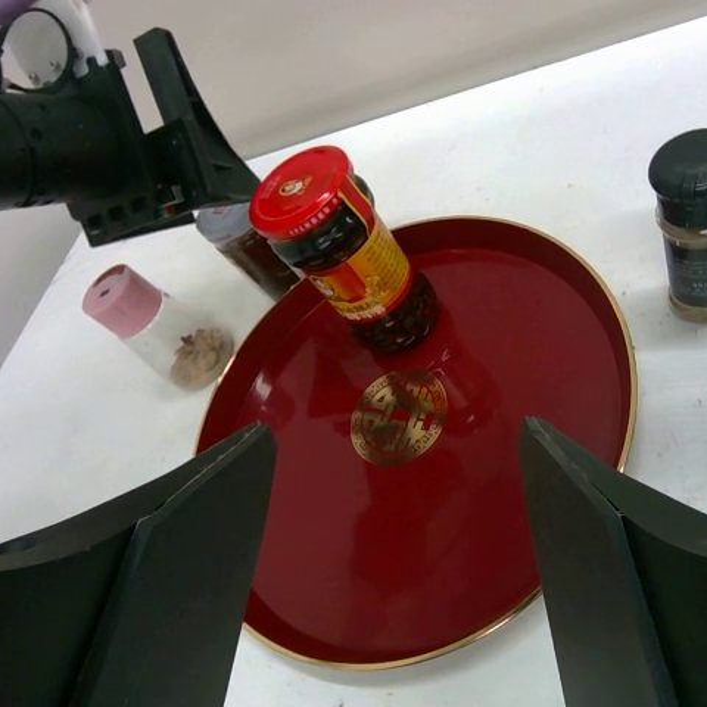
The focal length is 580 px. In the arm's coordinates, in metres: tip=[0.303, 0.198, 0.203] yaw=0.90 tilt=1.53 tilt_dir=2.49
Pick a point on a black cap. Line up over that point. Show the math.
Black cap: at (698, 168)
Spot straight below the gripper: (568, 601)
Error right in the image ≈ 0.109 m
Error up in the image ≈ 0.144 m
Image right, in the arm's axes = (cos(yaw), sin(yaw)) = (cos(0.90), sin(0.90)) = (0.622, 0.783)
Image up, in the arm's axes = (-sin(yaw), cos(yaw)) = (-0.783, 0.622)
Move = error right × image right + error up × image up = 0.109 × (0.622, 0.783) + 0.144 × (-0.783, 0.622) = (-0.045, 0.175) m
New position = tip + move = (0.303, 0.198) + (-0.045, 0.175) = (0.258, 0.373) m
Length of the move = √((-0.045)² + 0.175²) = 0.181 m
Lined up before the move (within 0.02 m)? 0.181 ≥ 0.02, so no
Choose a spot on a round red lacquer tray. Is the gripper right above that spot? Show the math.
Round red lacquer tray: at (398, 558)
Spot straight below the gripper: (568, 601)
Error right in the image ≈ -0.091 m
Error up in the image ≈ 0.034 m
Image right, in the arm's axes = (cos(yaw), sin(yaw)) = (cos(0.90), sin(0.90)) = (0.622, 0.783)
Image up, in the arm's axes = (-sin(yaw), cos(yaw)) = (-0.783, 0.622)
Move = error right × image right + error up × image up = -0.091 × (0.622, 0.783) + 0.034 × (-0.783, 0.622) = (-0.083, -0.050) m
New position = tip + move = (0.303, 0.198) + (-0.083, -0.050) = (0.220, 0.148) m
Length of the move = √((-0.083)² + (-0.050)²) = 0.097 m
Lined up (within 0.02 m)? 0.097 ≥ 0.02, so no
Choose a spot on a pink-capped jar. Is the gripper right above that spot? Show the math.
Pink-capped jar: at (178, 339)
Spot straight below the gripper: (568, 601)
Error right in the image ≈ -0.258 m
Error up in the image ≈ 0.216 m
Image right, in the arm's axes = (cos(yaw), sin(yaw)) = (cos(0.90), sin(0.90)) = (0.622, 0.783)
Image up, in the arm's axes = (-sin(yaw), cos(yaw)) = (-0.783, 0.622)
Move = error right × image right + error up × image up = -0.258 × (0.622, 0.783) + 0.216 × (-0.783, 0.622) = (-0.330, -0.068) m
New position = tip + move = (0.303, 0.198) + (-0.330, -0.068) = (-0.027, 0.130) m
Length of the move = √((-0.330)² + (-0.068)²) = 0.337 m
Lined up (within 0.02 m)? 0.337 ≥ 0.02, so no
